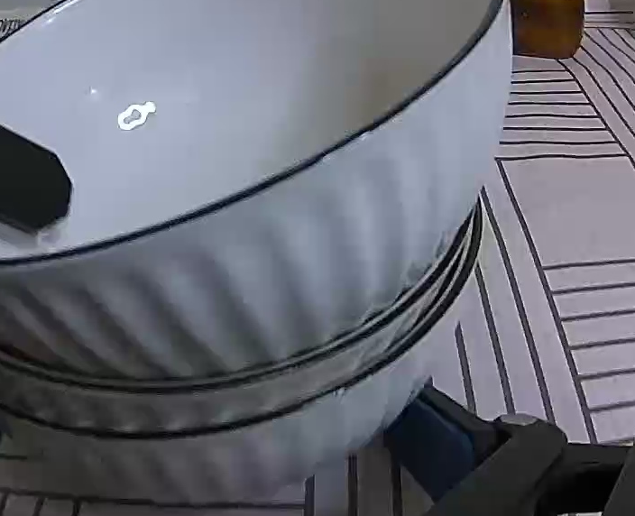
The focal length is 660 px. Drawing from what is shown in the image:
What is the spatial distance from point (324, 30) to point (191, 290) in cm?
9.5

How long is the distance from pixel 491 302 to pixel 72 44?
0.135 meters

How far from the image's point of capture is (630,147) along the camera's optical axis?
0.825ft

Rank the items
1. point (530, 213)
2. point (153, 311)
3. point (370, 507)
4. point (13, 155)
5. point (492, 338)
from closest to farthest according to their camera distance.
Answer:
point (153, 311)
point (13, 155)
point (370, 507)
point (492, 338)
point (530, 213)

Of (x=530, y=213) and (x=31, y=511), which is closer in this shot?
(x=31, y=511)

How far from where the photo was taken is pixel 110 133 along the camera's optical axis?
0.155m

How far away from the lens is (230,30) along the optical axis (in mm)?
155

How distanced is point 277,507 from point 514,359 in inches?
2.94

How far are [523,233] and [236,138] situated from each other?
0.107m

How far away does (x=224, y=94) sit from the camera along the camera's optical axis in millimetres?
160

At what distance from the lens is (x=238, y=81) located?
159 millimetres

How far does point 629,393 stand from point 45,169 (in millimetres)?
152

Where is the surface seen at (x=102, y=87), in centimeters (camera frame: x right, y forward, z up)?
(-5.2, 15.4, 4.2)

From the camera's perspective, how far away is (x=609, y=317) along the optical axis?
0.608ft

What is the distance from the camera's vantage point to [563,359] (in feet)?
0.575

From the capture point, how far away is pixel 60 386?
81 millimetres

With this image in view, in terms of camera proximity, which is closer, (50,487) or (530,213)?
(50,487)

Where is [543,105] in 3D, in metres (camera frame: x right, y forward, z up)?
(0.102, 0.281, 0.065)

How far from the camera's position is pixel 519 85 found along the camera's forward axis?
0.296 m

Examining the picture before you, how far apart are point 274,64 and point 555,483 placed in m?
0.113

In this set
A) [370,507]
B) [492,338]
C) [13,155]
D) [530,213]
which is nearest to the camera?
[13,155]

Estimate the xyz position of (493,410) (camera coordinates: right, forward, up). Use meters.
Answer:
(0.046, 0.165, -0.038)

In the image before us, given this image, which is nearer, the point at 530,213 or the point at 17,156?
the point at 17,156
